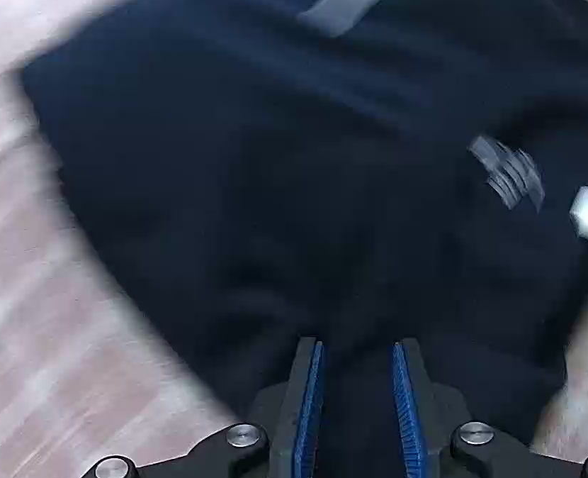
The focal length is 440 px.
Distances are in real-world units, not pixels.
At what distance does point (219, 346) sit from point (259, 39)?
0.502ft

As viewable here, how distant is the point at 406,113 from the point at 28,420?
22.6 centimetres

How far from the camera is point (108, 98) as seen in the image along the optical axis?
0.672 feet

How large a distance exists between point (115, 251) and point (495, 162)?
0.179 metres

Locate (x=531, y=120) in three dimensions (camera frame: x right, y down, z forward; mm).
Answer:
(119, -61, 190)

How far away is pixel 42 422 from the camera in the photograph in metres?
0.160

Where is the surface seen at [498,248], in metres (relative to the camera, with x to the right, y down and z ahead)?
(0.084, 0.004, 0.166)

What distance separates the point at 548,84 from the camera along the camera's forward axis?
19.5 centimetres

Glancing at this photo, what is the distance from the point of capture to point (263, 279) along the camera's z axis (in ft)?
0.564

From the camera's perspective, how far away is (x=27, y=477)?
0.148 metres

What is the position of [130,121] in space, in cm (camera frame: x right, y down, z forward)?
(-8.2, -5.7, 19.9)

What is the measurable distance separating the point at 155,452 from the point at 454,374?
12.3 centimetres

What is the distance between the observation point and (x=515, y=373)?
0.148 meters

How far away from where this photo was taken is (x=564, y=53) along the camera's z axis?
0.206 meters

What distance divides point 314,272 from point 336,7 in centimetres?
15.0

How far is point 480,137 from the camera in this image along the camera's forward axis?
0.603 feet

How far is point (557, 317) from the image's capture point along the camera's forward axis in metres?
0.157

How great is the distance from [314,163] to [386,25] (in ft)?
0.317
